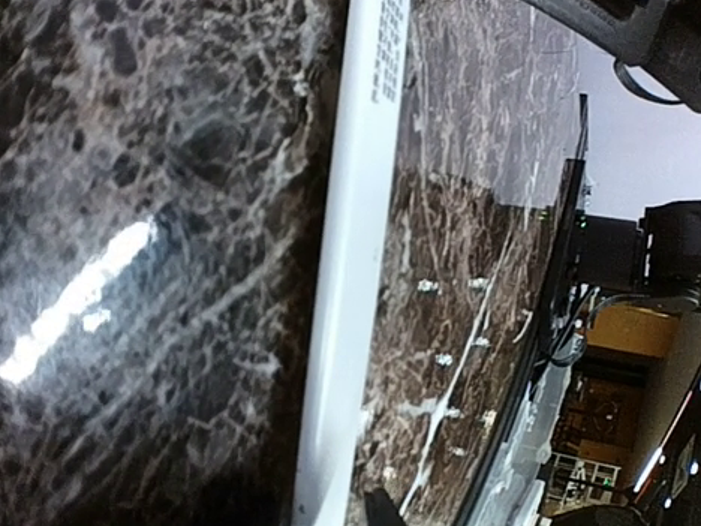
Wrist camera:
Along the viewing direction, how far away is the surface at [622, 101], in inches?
21.1 in
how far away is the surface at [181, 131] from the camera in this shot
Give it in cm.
6.3 cm
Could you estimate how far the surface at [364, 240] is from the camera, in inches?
4.0 in
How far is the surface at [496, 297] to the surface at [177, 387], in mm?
191 mm
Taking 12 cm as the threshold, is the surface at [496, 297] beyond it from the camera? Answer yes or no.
yes
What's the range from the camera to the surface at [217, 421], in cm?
7.9 cm
